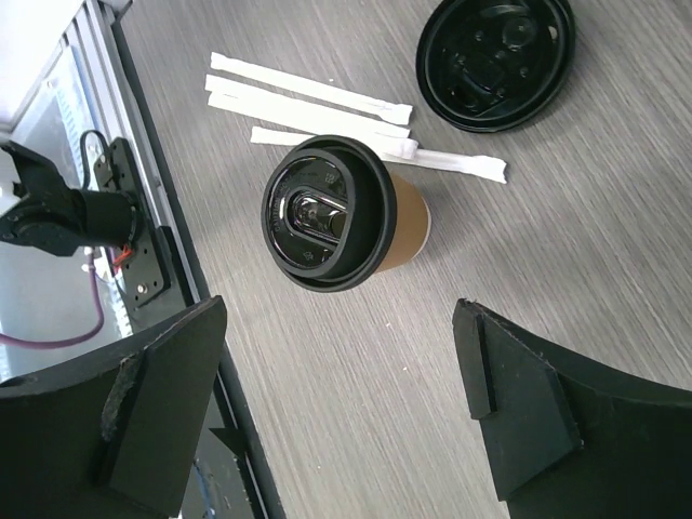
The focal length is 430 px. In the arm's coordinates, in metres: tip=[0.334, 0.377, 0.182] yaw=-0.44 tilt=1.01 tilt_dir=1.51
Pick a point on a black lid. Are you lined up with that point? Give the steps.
Black lid: pixel (493, 60)
Where the gripper would land if it went straight down: (466, 293)
Offset right in the image ≈ 0.025 m
Offset up in the image ≈ 0.144 m
Image right, in the arm's axes = (cos(yaw), sin(yaw)) = (cos(-0.44), sin(-0.44)) = (0.905, -0.426)
Image up, in the arm's axes = (-sin(yaw), cos(yaw)) = (0.426, 0.905)
Move = offset right × image right + offset up × image up = 0.025 × (0.905, -0.426) + 0.144 × (0.426, 0.905) = (0.084, 0.120) m
Target = tip + move = (0.334, 0.377) + (0.084, 0.120) = (0.418, 0.497) m
Length of the move = √(0.084² + 0.120²) = 0.146 m
Lined up (within 0.02 m)? 0.146 ≥ 0.02, so no
